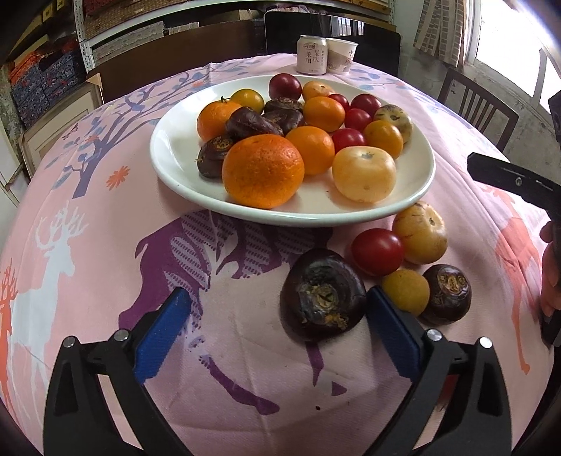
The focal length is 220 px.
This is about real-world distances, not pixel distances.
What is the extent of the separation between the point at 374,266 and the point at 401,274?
16 millimetres

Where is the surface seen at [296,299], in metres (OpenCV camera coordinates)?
(0.009, 0.031, 0.095)

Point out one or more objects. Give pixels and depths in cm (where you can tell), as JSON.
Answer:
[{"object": "large dark water chestnut", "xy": [323, 295]}, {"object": "paper cup", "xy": [342, 56], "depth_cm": 33.1}, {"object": "smaller dark chestnut", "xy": [446, 293], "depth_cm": 8.9}, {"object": "white plate", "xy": [168, 158], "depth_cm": 14.3}, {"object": "red tomato", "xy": [378, 251], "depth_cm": 10.4}, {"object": "desk", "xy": [87, 228]}]

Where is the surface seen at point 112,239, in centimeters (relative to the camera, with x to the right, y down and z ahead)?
(-13.0, 0.7, 13.4)

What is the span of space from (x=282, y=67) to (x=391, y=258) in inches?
19.40

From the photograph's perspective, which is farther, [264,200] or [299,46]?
[299,46]

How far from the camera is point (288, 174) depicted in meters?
0.110

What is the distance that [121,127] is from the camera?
0.248m

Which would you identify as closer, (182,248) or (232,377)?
(232,377)

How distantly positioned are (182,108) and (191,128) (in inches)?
1.14

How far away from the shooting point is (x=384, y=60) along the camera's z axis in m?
0.973

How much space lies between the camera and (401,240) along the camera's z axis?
0.112 m

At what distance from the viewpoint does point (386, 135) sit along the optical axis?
0.473 ft

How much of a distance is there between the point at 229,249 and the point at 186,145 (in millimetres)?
113

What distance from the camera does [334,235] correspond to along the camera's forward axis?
0.444ft

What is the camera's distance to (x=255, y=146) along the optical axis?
0.353 ft

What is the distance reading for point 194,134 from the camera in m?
0.187

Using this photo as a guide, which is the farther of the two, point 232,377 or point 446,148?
point 446,148
